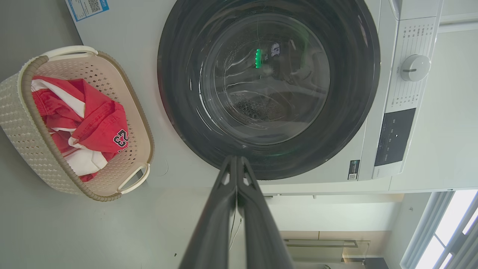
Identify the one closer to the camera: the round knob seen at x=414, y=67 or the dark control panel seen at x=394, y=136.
The round knob.
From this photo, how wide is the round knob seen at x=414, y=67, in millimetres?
That'd be about 57 mm.
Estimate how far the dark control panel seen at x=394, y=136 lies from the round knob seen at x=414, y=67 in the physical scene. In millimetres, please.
Around 164 mm, point to point.
